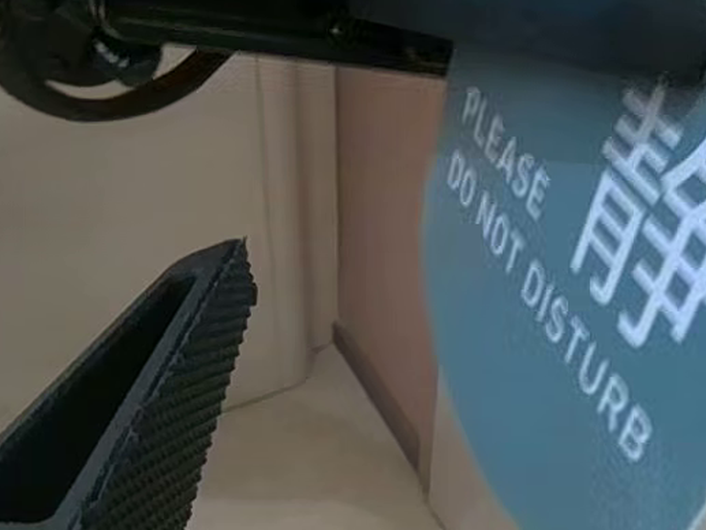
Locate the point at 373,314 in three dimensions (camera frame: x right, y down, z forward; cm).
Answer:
(2.8, 6.4, 110.9)

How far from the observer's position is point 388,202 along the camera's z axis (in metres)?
0.981

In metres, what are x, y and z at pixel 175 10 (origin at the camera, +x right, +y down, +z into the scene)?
(-0.031, -0.045, 0.171)

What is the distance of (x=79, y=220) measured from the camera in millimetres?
956

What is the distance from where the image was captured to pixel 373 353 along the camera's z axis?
3.739 feet

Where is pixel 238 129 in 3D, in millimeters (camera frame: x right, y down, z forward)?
(-116, -140, 977)

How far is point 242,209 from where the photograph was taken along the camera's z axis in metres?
1.035

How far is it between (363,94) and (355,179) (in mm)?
120

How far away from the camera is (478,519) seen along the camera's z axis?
3.002ft

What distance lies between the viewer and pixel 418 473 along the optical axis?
3.460 ft

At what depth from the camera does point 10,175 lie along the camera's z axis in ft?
2.960

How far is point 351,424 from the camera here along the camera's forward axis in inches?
44.18

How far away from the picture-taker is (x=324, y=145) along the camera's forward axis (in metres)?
1.090
